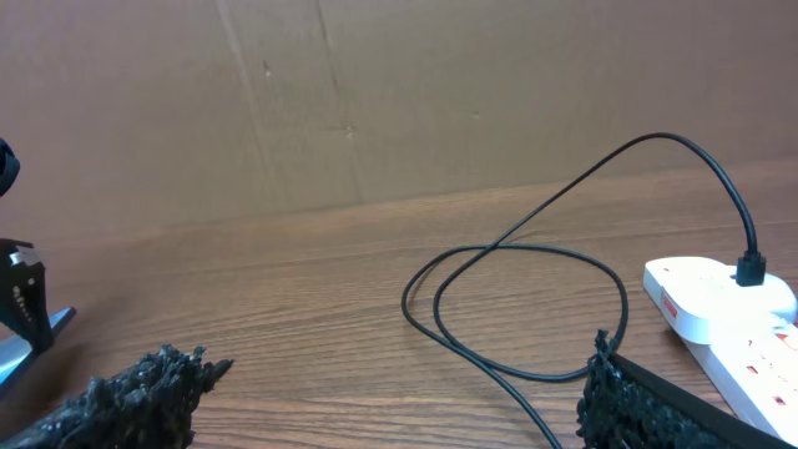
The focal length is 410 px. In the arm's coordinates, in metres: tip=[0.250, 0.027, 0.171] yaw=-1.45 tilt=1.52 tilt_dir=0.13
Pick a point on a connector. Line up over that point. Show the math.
Connector: at (749, 276)
Where the gripper would land: below the image
Gap right in the image ≈ 0.214 m
Gap up in the image ≈ 0.150 m
Image right, in the arm's axes = (cos(yaw), sin(yaw)) = (cos(-1.45), sin(-1.45)) = (0.121, -0.993)
Image up, in the arm's axes = (-sin(yaw), cos(yaw)) = (0.993, 0.121)
Move = gap right × image right + gap up × image up = 0.214 × (0.121, -0.993) + 0.150 × (0.993, 0.121) = (0.175, -0.194) m
Target = tip + move = (0.250, 0.027) + (0.175, -0.194) = (0.425, -0.167) m
Distance to move = √(0.175² + (-0.194)²) = 0.261 m
Lined up already (within 0.02 m)? 0.261 ≥ 0.02, so no
